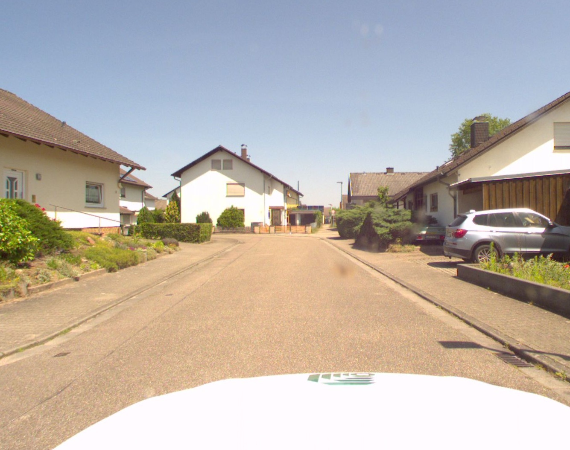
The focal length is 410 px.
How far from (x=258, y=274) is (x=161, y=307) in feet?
14.2

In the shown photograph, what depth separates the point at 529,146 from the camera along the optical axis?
17055mm

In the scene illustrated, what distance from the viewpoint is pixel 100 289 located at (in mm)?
10017

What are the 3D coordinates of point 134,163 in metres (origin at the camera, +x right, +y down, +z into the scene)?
(-7.51, -3.15, 22.37)

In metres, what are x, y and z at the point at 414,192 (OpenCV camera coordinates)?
(9.46, -2.31, 28.78)

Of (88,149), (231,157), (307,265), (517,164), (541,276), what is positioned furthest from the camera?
(231,157)

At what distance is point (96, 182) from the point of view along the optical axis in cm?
1987

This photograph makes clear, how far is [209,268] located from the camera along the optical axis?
558 inches

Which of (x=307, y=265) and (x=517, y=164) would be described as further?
(x=517, y=164)

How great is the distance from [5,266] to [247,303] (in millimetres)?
6027

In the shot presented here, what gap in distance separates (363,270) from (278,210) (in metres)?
39.2

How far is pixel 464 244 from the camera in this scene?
11.4 metres

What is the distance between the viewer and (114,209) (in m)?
21.4

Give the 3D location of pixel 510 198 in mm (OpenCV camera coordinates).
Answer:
(8229, -933, 14137)

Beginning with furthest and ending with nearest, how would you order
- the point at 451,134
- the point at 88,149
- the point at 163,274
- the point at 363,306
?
the point at 451,134
the point at 88,149
the point at 163,274
the point at 363,306

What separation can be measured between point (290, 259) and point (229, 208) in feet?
103

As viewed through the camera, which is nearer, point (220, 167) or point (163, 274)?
point (163, 274)

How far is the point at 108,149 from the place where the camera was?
22.1 meters

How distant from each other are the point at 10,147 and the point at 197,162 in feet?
104

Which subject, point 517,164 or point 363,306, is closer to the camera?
point 363,306

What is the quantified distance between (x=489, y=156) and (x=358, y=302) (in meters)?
13.2

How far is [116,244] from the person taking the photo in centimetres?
1691

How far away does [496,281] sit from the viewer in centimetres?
811
